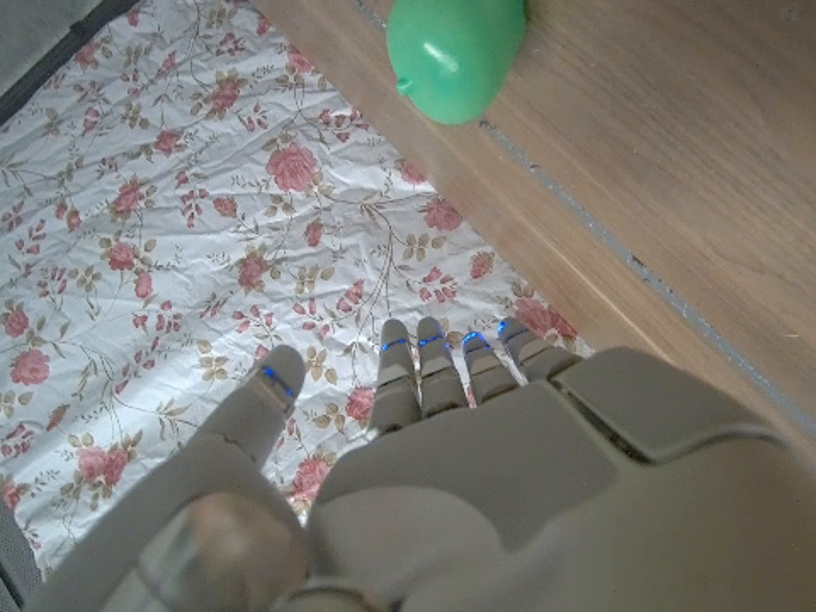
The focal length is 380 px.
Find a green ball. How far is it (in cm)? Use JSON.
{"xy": [451, 36], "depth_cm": 18.9}
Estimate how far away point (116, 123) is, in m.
0.71
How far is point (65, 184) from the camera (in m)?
0.70
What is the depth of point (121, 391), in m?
0.61
